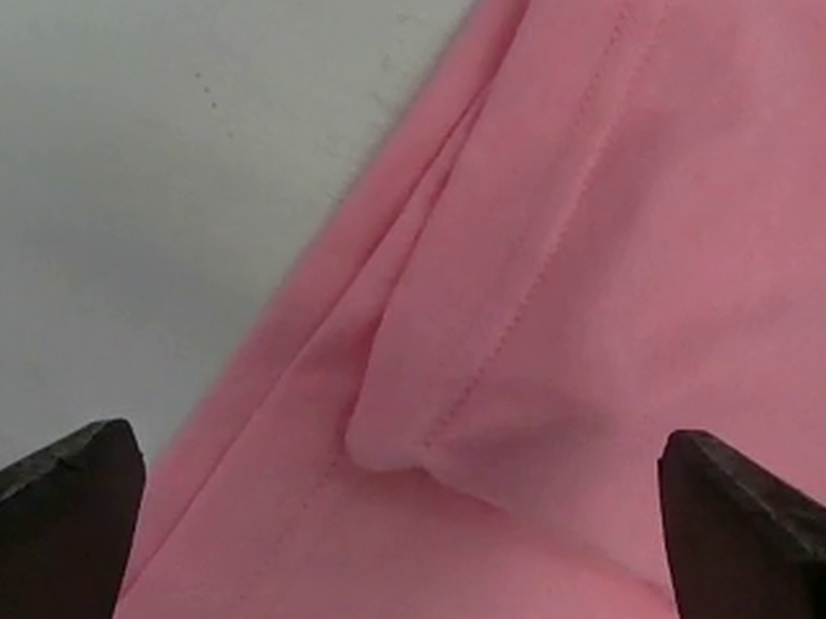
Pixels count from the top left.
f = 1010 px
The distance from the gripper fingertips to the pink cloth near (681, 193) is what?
8.2 cm

